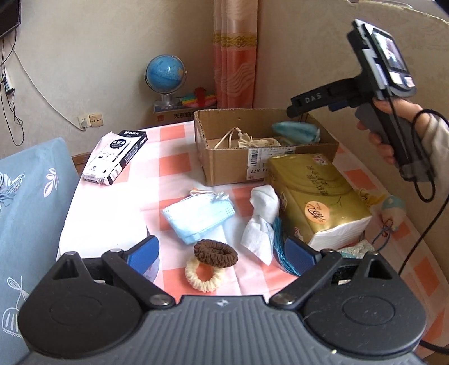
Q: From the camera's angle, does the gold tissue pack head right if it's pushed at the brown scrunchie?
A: No
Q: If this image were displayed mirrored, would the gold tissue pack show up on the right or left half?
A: Left
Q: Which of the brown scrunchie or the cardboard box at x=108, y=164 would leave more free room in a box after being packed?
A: The brown scrunchie
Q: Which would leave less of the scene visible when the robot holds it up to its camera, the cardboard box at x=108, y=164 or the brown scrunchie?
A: The cardboard box
